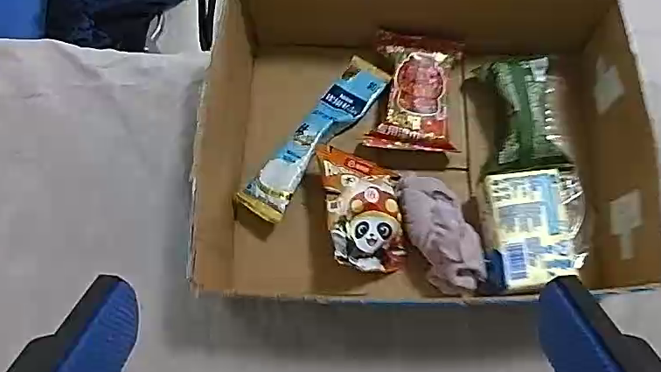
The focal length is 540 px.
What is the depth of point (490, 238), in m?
0.405
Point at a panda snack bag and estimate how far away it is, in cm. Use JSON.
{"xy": [364, 225], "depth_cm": 40.1}
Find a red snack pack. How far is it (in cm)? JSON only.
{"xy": [419, 102], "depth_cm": 46.0}
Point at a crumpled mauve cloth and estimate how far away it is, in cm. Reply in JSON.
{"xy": [445, 234], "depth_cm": 38.6}
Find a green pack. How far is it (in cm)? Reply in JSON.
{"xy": [524, 111], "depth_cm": 42.6}
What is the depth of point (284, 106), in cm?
48.5
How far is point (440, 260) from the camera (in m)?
0.391
